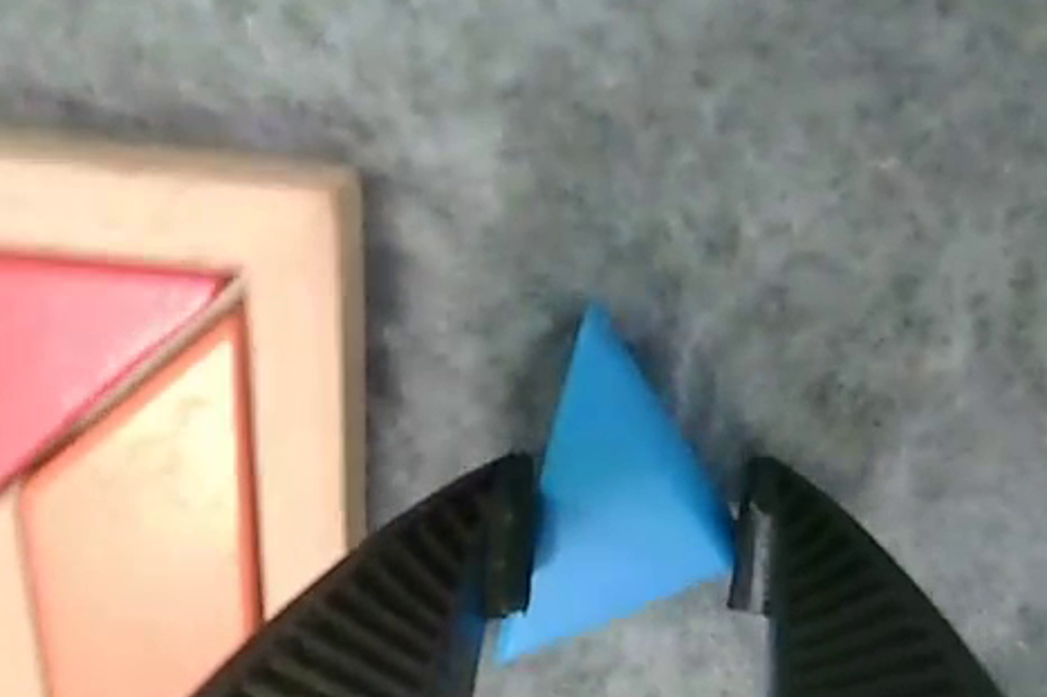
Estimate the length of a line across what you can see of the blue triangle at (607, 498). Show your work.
True size ≈ 2.2 cm
Edges: (538, 481), (732, 529)
Size in pixels = √((732 - 538)² + (529 - 481)²) = 200 px
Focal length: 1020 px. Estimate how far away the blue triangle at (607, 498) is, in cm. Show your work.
Distance = focal length × true size / size in pixels = 1020 × 2.2 / 200 = 11.2 cm
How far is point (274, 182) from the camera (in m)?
0.099
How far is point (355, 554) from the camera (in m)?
0.101
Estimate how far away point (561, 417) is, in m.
0.108
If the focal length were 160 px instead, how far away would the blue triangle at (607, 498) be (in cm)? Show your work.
Distance = focal length × true size / size in pixels = 160 × 2.2 / 200 = 1.8 cm
